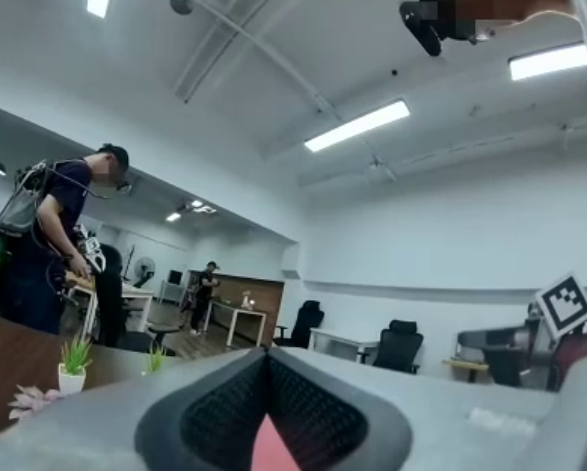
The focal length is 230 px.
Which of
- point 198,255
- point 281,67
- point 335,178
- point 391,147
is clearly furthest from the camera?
point 198,255

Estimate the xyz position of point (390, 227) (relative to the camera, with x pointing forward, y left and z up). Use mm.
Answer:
(3062, -1323, 110)

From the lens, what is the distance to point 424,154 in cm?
253.6

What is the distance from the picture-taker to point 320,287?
364.8 cm

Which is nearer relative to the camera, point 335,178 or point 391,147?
point 391,147

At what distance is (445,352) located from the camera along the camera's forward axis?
222.6 cm

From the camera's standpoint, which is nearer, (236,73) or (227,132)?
(236,73)

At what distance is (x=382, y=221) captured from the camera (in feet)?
10.337

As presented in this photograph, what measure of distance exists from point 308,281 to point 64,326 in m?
3.635

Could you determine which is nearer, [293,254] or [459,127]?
[459,127]

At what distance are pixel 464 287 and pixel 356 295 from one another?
54.94 inches

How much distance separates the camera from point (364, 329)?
9.747 ft

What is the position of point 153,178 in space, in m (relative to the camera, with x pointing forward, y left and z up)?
(2.382, 1.689, 0.697)

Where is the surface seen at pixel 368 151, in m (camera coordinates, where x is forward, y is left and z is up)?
(3.095, -1.087, 1.173)

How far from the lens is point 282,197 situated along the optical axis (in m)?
3.782

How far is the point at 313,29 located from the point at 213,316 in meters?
5.899

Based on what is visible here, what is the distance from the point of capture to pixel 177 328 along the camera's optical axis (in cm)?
147.9

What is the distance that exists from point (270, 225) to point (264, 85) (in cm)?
202.8

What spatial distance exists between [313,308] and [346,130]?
263.3 cm

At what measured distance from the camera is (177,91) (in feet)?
8.086

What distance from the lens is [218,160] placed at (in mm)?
2949

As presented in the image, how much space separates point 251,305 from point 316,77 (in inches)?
159.40

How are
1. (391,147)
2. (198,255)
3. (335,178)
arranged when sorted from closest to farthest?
1. (391,147)
2. (335,178)
3. (198,255)
